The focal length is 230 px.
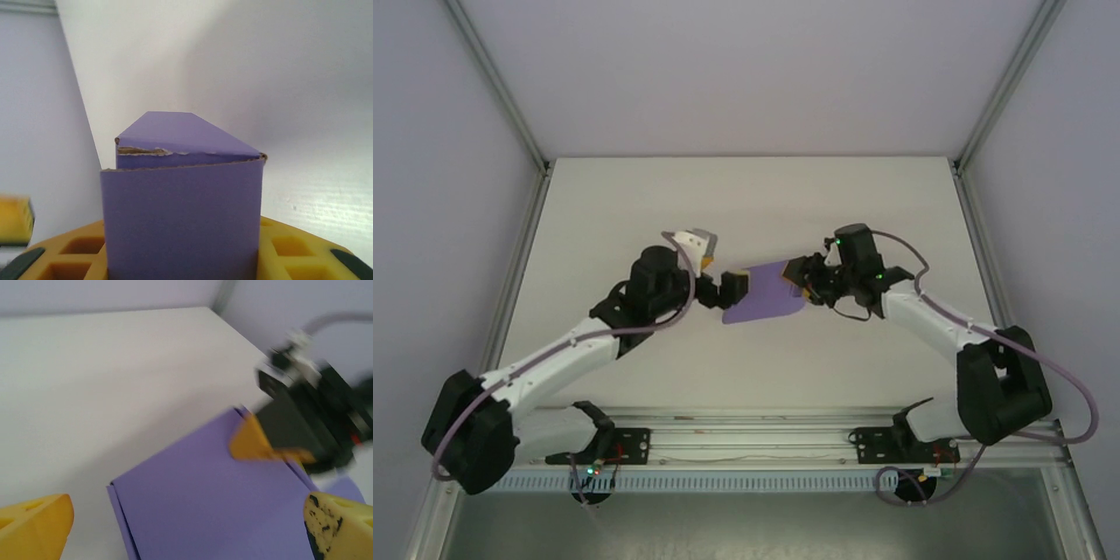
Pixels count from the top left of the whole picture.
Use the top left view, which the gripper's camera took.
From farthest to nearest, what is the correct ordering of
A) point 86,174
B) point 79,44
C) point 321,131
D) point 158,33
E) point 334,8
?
1. point 86,174
2. point 79,44
3. point 158,33
4. point 321,131
5. point 334,8

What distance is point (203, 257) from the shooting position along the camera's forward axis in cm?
6.0

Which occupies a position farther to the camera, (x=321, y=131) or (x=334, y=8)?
(x=321, y=131)

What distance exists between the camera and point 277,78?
0.179 m

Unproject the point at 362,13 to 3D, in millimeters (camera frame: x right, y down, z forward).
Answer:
(100, -72, 129)

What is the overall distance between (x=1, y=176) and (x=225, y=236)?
28.25 inches

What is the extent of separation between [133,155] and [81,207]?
74.6cm

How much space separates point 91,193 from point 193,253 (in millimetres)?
740

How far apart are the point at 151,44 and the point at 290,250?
301 millimetres

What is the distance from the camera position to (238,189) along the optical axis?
0.059 meters

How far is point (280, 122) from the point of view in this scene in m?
0.187

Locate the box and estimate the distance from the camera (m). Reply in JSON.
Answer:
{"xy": [181, 198], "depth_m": 0.057}

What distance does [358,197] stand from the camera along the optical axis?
153mm

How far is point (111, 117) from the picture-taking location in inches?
20.22

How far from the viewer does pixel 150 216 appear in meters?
0.057

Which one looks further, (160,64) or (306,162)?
(160,64)

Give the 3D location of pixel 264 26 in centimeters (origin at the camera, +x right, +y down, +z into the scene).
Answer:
(6.0, -8.9, 17.7)

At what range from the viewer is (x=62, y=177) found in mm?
674
